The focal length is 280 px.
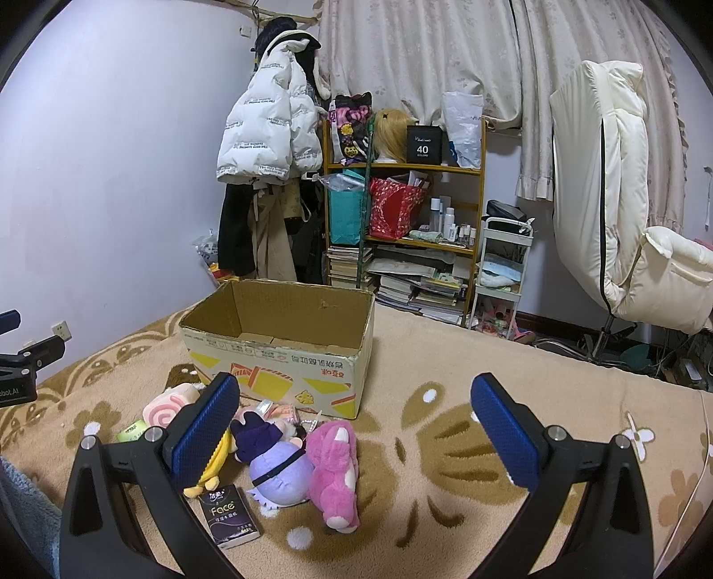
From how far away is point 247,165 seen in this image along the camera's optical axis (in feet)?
2.866

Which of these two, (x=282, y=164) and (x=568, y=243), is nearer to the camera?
(x=568, y=243)

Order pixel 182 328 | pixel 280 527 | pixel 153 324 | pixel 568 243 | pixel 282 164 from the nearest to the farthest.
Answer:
pixel 280 527 → pixel 182 328 → pixel 153 324 → pixel 568 243 → pixel 282 164

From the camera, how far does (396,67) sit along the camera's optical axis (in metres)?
0.983

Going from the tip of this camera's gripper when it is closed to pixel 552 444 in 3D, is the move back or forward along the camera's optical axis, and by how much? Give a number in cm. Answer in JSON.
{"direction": "back", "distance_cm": 7.5}

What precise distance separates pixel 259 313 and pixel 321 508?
0.334 metres

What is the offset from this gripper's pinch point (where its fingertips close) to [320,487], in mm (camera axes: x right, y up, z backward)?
(-32, -135, -72)

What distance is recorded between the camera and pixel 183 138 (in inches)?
39.51

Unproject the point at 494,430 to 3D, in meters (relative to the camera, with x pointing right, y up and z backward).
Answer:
(0.049, -0.047, -0.079)

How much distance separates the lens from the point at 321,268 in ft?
4.449

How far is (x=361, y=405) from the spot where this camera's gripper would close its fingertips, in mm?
248

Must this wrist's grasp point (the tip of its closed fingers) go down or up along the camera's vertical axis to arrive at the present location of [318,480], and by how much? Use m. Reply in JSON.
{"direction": "down", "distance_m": 0.133}

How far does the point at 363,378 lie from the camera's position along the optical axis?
0.351 m

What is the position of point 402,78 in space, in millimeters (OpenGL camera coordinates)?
(225, 1051, -1005)

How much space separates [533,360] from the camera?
1.377 ft

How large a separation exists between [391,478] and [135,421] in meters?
0.360

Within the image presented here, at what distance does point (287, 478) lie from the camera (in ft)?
0.691

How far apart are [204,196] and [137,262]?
1.601 feet

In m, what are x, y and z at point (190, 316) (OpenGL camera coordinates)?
(-0.228, -0.028, -0.332)

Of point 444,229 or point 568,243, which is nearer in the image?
point 568,243

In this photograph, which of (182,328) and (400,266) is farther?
(400,266)

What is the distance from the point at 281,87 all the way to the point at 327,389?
1169mm

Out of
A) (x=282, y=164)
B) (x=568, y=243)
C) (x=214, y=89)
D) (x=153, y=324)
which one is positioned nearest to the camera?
(x=153, y=324)

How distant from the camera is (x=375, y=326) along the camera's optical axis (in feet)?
1.761

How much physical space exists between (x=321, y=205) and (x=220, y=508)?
137.0 cm

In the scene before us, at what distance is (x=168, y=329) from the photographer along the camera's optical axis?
51.2 centimetres

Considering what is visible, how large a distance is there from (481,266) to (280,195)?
0.942 metres
